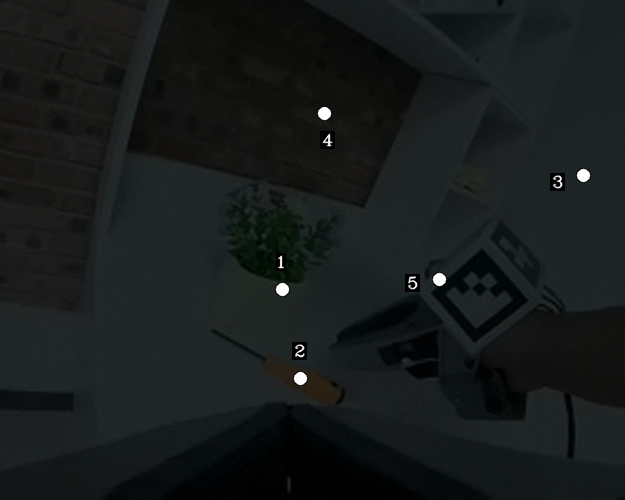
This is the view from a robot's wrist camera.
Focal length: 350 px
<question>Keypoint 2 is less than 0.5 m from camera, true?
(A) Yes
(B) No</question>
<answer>(A)</answer>
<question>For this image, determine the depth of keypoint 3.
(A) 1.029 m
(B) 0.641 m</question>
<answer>(A)</answer>
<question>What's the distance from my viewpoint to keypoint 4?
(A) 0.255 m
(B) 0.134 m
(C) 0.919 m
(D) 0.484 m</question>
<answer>(C)</answer>
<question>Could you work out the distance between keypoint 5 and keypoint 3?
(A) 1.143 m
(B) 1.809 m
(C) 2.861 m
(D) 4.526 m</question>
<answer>(A)</answer>
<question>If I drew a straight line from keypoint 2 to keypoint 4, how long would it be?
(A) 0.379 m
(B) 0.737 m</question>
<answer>(B)</answer>
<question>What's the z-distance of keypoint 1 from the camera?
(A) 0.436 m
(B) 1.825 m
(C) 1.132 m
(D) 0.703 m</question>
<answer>(A)</answer>
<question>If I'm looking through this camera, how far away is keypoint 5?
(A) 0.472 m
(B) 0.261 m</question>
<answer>(B)</answer>
